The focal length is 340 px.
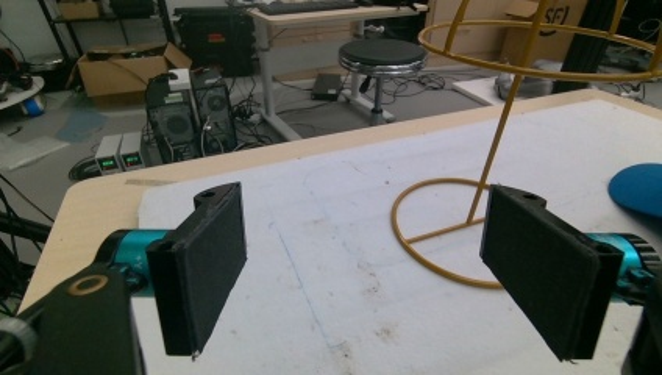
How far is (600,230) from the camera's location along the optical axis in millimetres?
342

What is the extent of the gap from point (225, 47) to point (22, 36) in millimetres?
1430

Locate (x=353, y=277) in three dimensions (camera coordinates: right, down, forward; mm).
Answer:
(21, 79, 292)

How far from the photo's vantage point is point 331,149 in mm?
505

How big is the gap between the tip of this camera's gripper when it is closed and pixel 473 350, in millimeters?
192

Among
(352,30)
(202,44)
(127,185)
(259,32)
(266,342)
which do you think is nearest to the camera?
(266,342)

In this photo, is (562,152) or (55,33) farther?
(55,33)

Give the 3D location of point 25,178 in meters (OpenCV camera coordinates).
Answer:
(-1.430, -0.035, 1.579)

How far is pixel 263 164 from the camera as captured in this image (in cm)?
46.6

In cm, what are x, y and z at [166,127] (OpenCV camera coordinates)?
(-67.7, -24.5, 139.6)

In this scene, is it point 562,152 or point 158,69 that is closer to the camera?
point 562,152

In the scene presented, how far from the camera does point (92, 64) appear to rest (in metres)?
2.10

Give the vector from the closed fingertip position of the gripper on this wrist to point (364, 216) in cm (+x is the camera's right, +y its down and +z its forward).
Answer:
(2.6, 2.5, 24.6)

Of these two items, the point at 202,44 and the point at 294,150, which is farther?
the point at 202,44

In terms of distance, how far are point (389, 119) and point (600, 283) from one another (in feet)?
6.69

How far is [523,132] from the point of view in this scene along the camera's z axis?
52.4 cm

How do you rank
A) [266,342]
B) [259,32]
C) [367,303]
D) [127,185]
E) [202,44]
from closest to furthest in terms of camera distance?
[266,342] → [367,303] → [127,185] → [259,32] → [202,44]

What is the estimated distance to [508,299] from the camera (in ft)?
0.90

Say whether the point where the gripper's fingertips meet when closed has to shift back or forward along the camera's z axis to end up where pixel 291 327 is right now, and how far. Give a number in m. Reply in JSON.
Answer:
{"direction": "forward", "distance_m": 0.141}

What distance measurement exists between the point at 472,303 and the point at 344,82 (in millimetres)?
2393

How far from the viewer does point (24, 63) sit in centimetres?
241.6

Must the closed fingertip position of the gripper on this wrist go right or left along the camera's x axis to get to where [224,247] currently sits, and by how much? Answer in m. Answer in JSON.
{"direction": "left", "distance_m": 0.038}

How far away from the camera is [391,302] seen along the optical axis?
0.27m

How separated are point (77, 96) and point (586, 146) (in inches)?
119.80

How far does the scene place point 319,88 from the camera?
2.42 meters

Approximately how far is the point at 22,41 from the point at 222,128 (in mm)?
2034

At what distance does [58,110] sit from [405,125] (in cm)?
259.8
